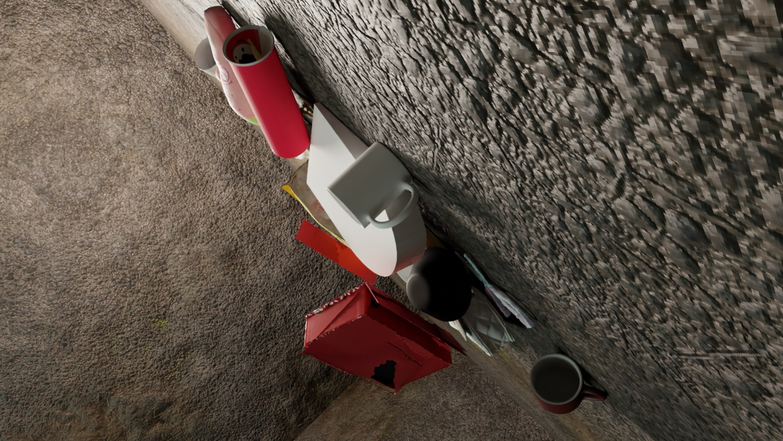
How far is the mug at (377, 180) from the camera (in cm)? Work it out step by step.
Opposite edges: (352, 162), (405, 218)
Real size across the view ~ 10.0 cm
Size in pixels = sqrt((405 - 352)**2 + (218 - 162)**2) = 77 px
Focal length ~ 560 px
Distance from the camera = focal length * real size / size in pixels = 560 * 10.0 / 77 = 72.7 cm
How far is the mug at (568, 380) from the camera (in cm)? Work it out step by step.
Opposite edges: (531, 369), (607, 396)
Real size across the view ~ 11.9 cm
Size in pixels = sqrt((607 - 531)**2 + (396 - 369)**2) = 81 px
Distance from the camera = focal length * real size / size in pixels = 560 * 11.9 / 81 = 82.3 cm
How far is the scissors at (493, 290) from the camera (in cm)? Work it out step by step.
Opposite edges: (456, 253), (531, 328)
Real size across the view ~ 16.0 cm
Size in pixels = sqrt((531 - 456)**2 + (328 - 253)**2) = 106 px
Distance from the camera = focal length * real size / size in pixels = 560 * 16.0 / 106 = 84.5 cm
